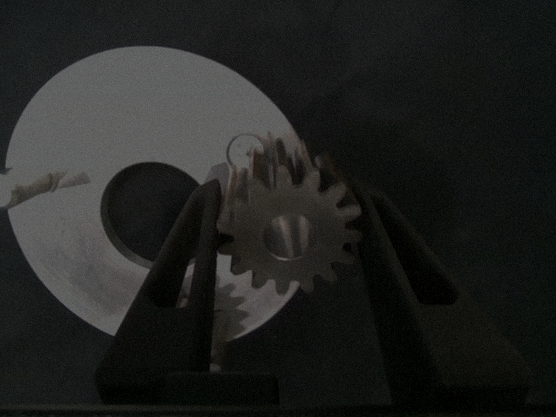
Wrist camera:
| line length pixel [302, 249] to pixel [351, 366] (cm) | 11 |
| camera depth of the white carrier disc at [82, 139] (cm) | 15 |
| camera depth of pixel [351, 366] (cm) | 19 |
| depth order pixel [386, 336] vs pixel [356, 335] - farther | pixel [356, 335] |
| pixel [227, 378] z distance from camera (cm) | 6 |
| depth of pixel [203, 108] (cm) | 14 |
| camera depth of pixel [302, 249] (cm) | 11 |
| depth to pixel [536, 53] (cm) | 14 |
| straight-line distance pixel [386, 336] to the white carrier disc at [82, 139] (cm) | 13 |
